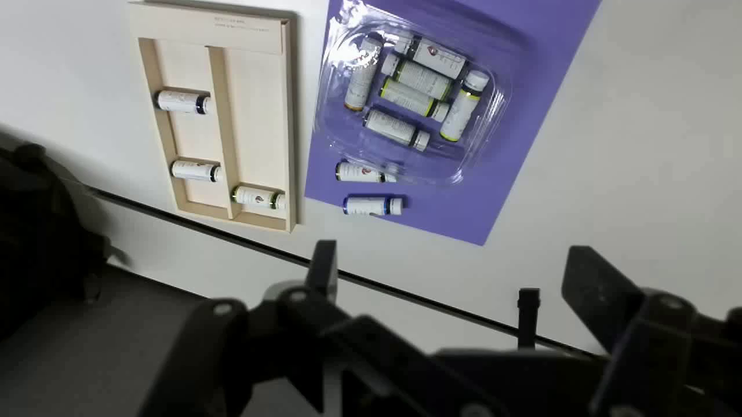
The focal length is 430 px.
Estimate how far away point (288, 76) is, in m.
0.496
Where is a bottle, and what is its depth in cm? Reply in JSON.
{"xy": [475, 81], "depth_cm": 44.5}
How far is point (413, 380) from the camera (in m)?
0.078
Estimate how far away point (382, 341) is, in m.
0.090
